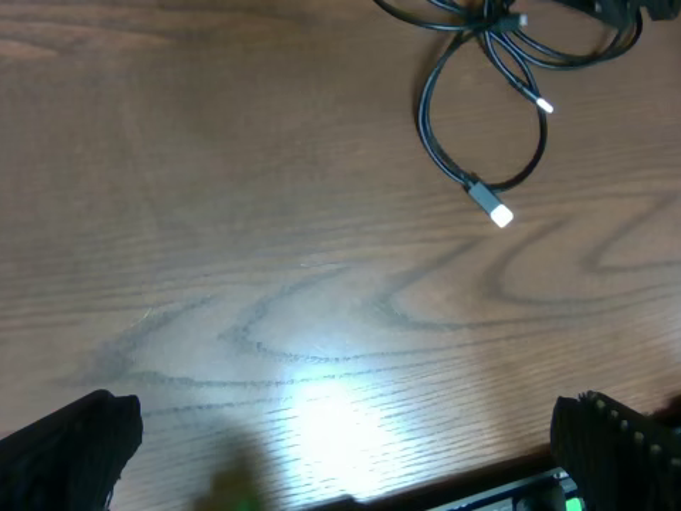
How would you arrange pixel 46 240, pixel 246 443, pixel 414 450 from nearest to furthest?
pixel 46 240 → pixel 246 443 → pixel 414 450

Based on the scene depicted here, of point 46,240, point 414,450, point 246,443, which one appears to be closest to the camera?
point 46,240

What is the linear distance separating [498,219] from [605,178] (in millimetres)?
109

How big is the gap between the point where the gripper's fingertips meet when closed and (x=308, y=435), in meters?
0.293

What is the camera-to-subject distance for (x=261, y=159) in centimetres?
34.1

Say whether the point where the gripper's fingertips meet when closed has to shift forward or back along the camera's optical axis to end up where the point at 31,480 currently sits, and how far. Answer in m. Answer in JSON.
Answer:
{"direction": "back", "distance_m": 0.025}

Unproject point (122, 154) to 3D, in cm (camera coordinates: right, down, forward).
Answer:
(-15.2, -7.1, 32.3)

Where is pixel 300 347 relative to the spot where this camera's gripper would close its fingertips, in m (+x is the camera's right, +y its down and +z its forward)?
(-0.032, 0.037, 0.263)

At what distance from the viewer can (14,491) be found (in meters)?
0.067

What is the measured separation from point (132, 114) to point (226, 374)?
199 millimetres

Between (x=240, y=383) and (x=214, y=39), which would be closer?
(x=214, y=39)

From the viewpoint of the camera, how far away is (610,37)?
384 millimetres

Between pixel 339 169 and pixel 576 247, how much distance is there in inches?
8.59

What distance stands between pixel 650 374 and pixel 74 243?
0.500m

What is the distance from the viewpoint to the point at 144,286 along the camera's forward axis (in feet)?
1.095

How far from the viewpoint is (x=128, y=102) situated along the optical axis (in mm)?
321

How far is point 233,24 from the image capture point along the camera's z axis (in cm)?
32.8

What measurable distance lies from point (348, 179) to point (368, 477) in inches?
9.59

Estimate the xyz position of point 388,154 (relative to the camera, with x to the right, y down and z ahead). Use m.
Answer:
(0.037, -0.079, 0.358)

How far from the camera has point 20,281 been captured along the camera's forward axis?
0.319m

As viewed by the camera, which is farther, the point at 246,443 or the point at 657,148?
the point at 657,148

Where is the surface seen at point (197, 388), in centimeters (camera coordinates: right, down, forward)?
(-10.7, 10.0, 34.7)

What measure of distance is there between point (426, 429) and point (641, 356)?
21.6 centimetres

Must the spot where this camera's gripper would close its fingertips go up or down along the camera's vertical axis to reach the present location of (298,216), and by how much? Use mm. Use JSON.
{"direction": "up", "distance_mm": 63}

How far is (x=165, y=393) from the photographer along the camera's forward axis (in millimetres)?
344

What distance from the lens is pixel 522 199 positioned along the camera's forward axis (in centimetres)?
38.2
